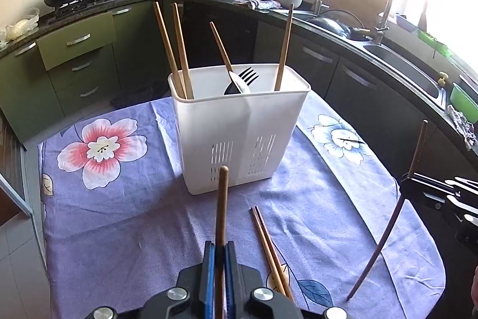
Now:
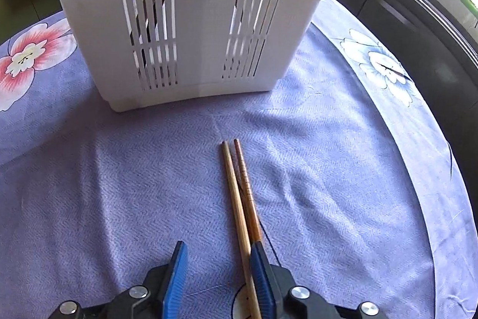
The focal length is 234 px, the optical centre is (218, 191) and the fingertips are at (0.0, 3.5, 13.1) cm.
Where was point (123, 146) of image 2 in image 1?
[202, 212]
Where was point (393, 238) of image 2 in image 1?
[348, 244]
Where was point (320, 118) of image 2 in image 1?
[299, 188]
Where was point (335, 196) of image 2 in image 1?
[310, 228]
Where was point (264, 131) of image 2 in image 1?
[270, 200]
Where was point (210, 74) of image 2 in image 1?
[242, 174]
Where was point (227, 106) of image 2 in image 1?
[250, 189]
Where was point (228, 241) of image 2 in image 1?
[260, 253]
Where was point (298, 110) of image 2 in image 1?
[286, 186]
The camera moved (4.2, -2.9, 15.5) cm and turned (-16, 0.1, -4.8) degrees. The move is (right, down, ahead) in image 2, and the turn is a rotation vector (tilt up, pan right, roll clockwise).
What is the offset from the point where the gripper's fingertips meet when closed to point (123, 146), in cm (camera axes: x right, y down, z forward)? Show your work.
Same point in image 1: (202, 212)
Lens distortion: too large to triangulate
Estimated depth ≈ 14.4 cm
Right of the camera ≈ -6.3 cm
Down from the camera ≈ -3.0 cm
From the fingertips = (right, down, depth) - fingertips = (-6.3, -3.0, 14.4) - (0.0, 3.5, 13.1) = (-6.3, -6.5, 1.3) cm
Between the fingers? no
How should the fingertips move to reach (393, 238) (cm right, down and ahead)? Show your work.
Same point in image 1: (348, 244)
Lens distortion: too large to triangulate
Estimated depth ≈ 14.4 cm
Right of the camera ≈ 13.8 cm
Down from the camera ≈ 3.7 cm
From the fingertips = (right, down, depth) - fingertips = (13.8, 3.7, 14.4) - (0.0, 3.5, 13.1) = (13.8, 0.2, 1.3) cm
Between the fingers? no
